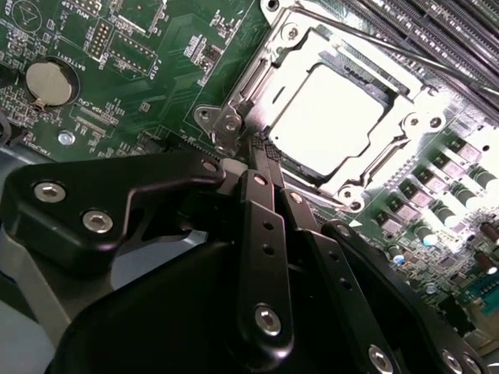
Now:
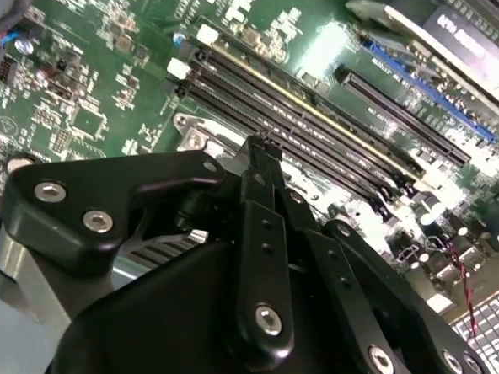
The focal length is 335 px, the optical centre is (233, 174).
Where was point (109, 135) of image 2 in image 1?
[169, 27]
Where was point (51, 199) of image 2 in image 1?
on the gripper
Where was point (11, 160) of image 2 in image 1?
[31, 65]
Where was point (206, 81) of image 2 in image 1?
out of view
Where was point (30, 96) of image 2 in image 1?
out of view
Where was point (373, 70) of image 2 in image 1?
out of view
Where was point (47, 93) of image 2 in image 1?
out of view
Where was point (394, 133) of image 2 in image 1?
out of view
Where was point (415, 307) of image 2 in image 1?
on the gripper
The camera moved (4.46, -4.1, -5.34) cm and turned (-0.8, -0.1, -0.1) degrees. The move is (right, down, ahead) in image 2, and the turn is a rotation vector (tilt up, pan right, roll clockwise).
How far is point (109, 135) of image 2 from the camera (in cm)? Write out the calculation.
Match in image 1: (169, 27)
Lens distortion: small
With the camera's turn undone = (169, 27) rotated by (0.8, 0.1, 0.1) degrees = (169, 21)
Parallax in y = 21 - 135 = -114 px
Pixels from centre = 21 - 174 = -153 px
Depth = (focal length × move down - pixels from centre × move ahead) / parallax = (335 × (-4.1) - (-153) × (-5.34)) / (-114) = (-1373.5 - 817.02) / (-114) = -2190.52 / (-114) = 19.2 cm
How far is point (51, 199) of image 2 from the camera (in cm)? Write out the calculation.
Match in image 1: it moves with the camera, so can't triangulate
Depth ≈ 7.2 cm
